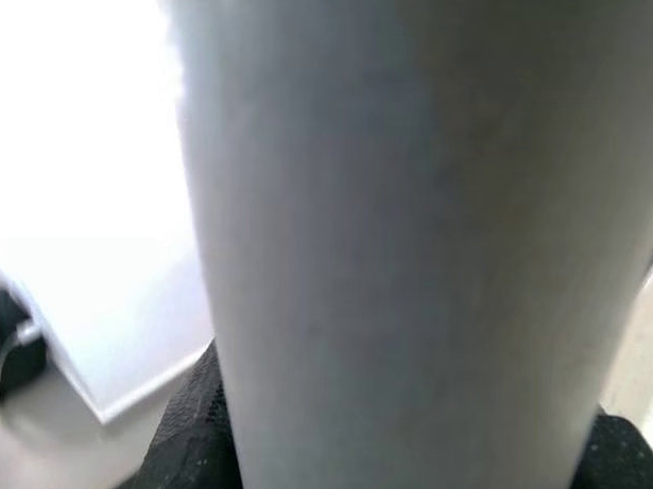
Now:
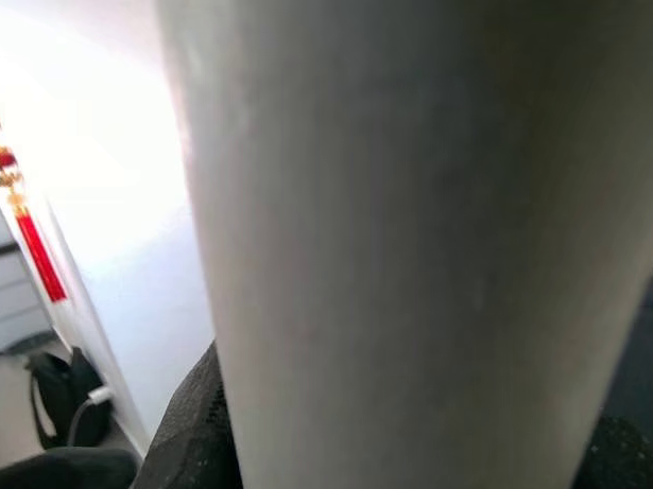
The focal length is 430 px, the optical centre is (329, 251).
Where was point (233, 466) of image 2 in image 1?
on the gripper
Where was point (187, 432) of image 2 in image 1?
on the gripper
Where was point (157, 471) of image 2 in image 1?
on the gripper
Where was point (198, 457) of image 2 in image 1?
on the gripper
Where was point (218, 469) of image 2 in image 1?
on the gripper
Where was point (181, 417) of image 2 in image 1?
on the gripper
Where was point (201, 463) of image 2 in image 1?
on the gripper
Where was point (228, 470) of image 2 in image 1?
on the gripper
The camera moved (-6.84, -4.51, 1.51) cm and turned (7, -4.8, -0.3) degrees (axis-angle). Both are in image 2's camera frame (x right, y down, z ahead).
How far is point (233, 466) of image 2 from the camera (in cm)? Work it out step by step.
Match in image 1: it moves with the camera, so can't triangulate
Estimated depth ≈ 6.3 cm
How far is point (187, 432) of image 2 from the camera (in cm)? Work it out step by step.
Match in image 1: it moves with the camera, so can't triangulate
Estimated depth ≈ 6.2 cm
